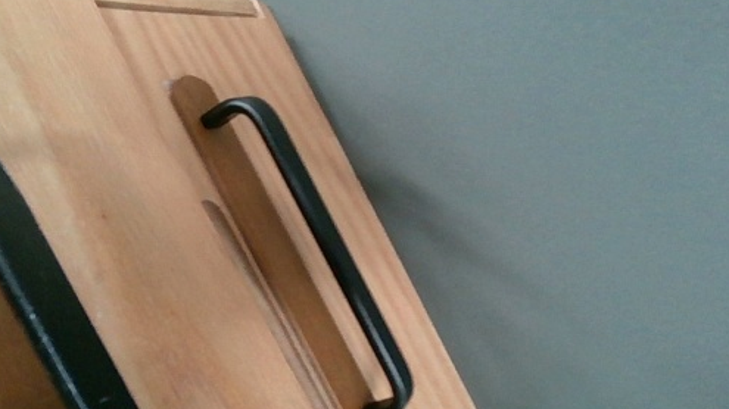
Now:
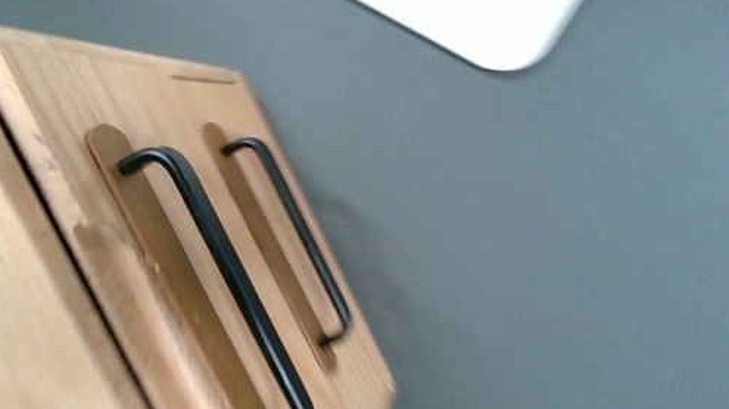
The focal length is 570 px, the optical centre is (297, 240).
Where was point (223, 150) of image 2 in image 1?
[203, 119]
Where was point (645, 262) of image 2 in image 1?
out of view
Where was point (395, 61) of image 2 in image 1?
out of view
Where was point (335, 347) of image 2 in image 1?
out of view
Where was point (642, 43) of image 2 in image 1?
out of view
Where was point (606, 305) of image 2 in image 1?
out of view
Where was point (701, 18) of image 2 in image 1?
out of view
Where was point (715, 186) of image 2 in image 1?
out of view
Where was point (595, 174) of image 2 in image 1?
out of view
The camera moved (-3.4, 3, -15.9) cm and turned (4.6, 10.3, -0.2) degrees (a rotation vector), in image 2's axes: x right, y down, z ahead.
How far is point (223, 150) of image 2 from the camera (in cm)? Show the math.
In image 1: (203, 119)
Lens distortion: small
Without the rotation = (203, 119) rotated by (-4.6, -10.3, 0.2) degrees = (96, 161)
Shift in x = 96 − 223 = -127 px
Pixels from centre = 96 − 297 = -201 px
Depth = (focal length × move right − pixels from centre × move ahead) ÷ shift = (570 × (-3.4) − (-201) × (-15.9)) ÷ (-127) = (-1938 − 3195.9) ÷ (-127) = -5133.9 ÷ (-127) = 40.4 cm
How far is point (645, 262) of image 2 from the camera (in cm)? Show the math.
In image 1: out of view, so can't triangulate
Estimated depth ≈ 46.6 cm
